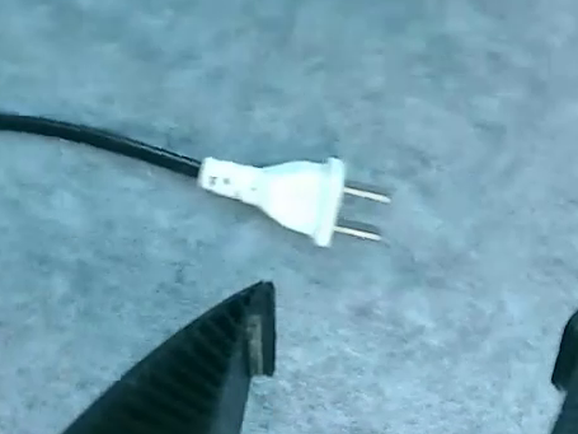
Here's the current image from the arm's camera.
Report the depth value at the surface at (248, 117).

15.9 centimeters

Give me the depth of the surface at (492, 98).

15.3 centimeters

Give me the difference in range between the surface at (71, 411) and the surface at (81, 19), the first being farther.

6.3 centimeters

